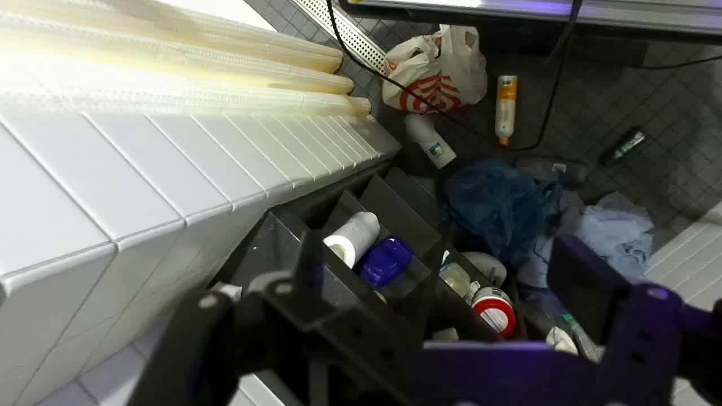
> After spinning the image a half circle, would the red tub at (496, 313) lie left or right of centre?
a) right b) left
b
> To centre the red tub at (496, 313) in the photo, should the red tub at (496, 313) be slid right or left, as seen from the camera?
a) right b) left
b
